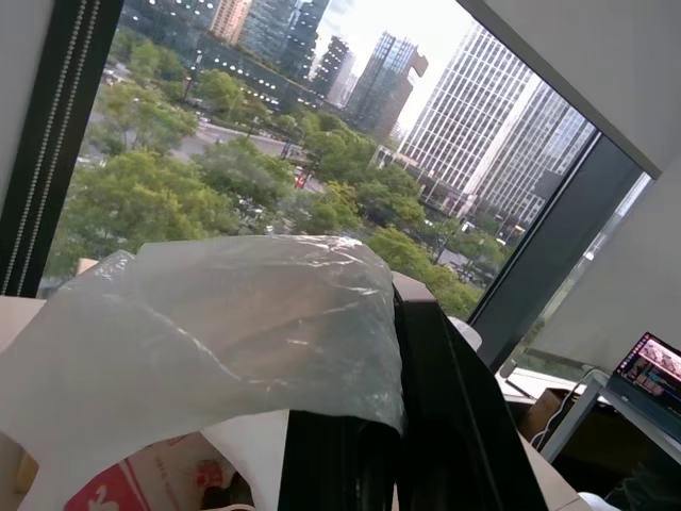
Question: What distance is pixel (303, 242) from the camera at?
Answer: 93 millimetres.

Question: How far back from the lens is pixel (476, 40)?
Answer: 1093 millimetres.

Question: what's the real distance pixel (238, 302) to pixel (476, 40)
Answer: 1230 millimetres.

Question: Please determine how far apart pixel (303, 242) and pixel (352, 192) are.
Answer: 1080 millimetres.

